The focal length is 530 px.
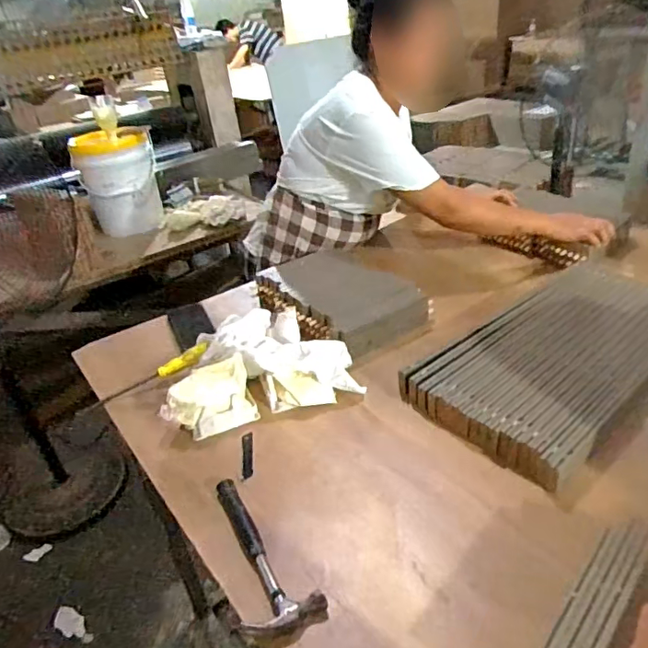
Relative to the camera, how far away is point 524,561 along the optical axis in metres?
0.63

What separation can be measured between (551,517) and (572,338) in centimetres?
32.5

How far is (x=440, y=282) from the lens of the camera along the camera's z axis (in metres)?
1.23

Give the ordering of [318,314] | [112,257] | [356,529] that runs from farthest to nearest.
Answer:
1. [112,257]
2. [318,314]
3. [356,529]

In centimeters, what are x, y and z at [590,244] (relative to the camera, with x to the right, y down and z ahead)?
(57.5, -17.2, 113.9)

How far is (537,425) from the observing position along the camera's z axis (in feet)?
2.45

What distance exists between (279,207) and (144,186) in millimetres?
1148

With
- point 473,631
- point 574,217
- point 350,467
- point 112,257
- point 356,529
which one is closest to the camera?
point 473,631

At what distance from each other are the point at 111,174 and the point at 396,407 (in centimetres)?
184.1

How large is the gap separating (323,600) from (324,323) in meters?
0.52

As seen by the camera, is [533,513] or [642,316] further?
[642,316]

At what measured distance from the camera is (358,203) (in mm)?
1236

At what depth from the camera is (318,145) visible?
46.45 inches

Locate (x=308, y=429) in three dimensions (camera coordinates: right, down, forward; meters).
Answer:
(-0.024, 0.167, 0.852)

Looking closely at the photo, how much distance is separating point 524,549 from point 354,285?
548mm

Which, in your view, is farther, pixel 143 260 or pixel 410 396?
pixel 143 260

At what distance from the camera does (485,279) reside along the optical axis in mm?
1227

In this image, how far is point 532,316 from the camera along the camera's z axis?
95.7 centimetres

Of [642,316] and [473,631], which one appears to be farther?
[642,316]

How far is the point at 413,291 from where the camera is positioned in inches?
41.63

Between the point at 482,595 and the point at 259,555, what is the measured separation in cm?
26.2

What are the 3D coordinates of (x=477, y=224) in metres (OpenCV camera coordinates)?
(0.317, -0.207, 1.096)

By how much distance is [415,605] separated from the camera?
59.7 cm
